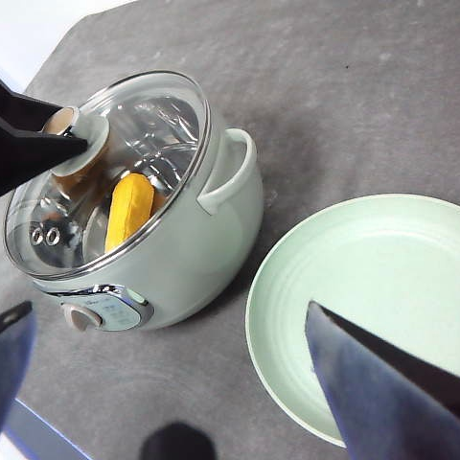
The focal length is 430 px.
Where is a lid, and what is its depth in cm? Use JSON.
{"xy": [143, 126], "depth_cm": 48.3}
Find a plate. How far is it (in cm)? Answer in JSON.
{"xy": [381, 259], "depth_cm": 35.5}
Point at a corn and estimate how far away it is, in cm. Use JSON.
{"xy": [132, 194], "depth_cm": 45.2}
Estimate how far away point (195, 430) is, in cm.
37.0
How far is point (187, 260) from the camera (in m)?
0.359
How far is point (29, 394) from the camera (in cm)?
50.1
